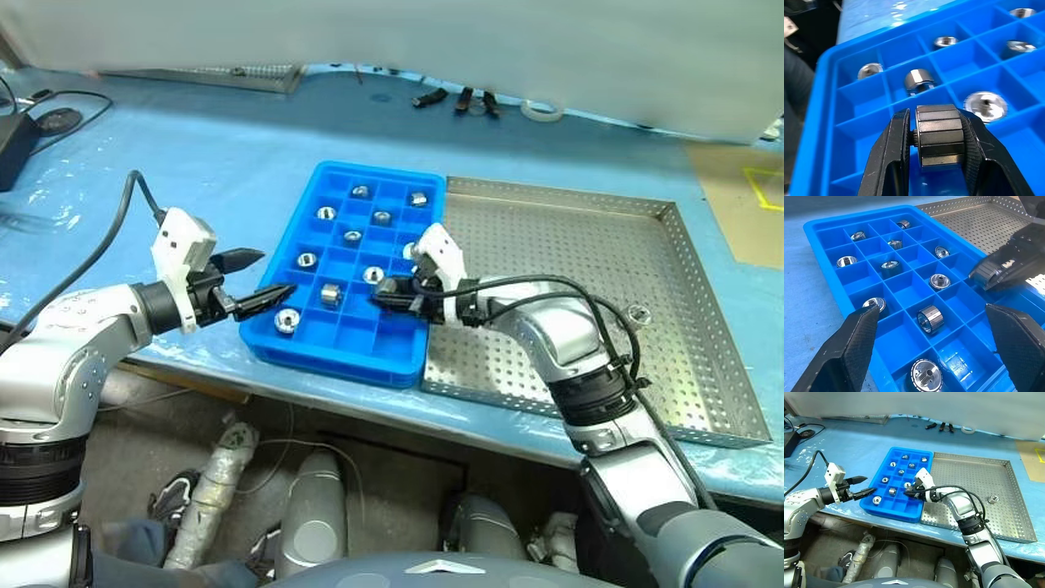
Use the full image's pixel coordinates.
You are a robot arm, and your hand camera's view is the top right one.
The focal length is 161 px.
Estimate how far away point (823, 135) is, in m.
0.122
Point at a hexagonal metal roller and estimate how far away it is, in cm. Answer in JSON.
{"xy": [941, 134], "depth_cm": 7.9}
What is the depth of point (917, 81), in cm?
15.2
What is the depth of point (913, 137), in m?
0.084
